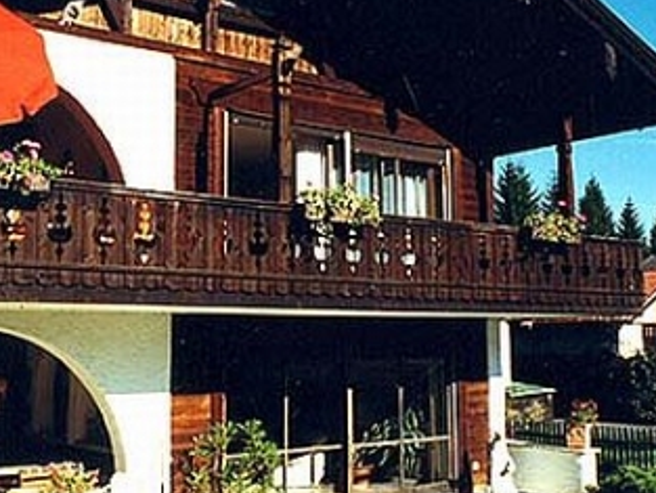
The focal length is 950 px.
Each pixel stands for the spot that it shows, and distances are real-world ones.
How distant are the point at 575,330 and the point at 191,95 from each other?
3050cm

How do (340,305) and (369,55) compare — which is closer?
(340,305)

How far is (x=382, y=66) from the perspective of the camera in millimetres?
15651

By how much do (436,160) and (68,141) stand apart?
6443mm

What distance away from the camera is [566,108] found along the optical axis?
15779 millimetres

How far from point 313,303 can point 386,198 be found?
4.15 m

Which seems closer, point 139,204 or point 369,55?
point 139,204

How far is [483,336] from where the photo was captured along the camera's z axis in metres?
16.6

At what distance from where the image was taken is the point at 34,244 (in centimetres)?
940

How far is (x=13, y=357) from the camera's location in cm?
1450

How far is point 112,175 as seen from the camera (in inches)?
480

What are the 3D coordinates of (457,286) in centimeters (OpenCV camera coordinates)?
(179, 55, 1333)

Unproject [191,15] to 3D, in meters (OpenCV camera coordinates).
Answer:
(-1.95, -3.30, 13.41)

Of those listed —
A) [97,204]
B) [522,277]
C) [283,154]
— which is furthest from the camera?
[522,277]

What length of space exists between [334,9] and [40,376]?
741 centimetres

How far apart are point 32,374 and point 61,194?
18.8 feet

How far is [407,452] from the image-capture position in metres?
15.8

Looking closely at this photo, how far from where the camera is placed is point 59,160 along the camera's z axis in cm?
1285

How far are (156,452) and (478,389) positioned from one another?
6.42 m

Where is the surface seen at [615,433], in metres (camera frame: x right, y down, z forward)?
(7.44, 4.84, 25.33)

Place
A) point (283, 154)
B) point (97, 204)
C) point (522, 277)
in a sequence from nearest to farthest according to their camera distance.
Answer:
1. point (97, 204)
2. point (283, 154)
3. point (522, 277)

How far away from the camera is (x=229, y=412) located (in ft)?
43.8

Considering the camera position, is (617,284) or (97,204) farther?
(617,284)
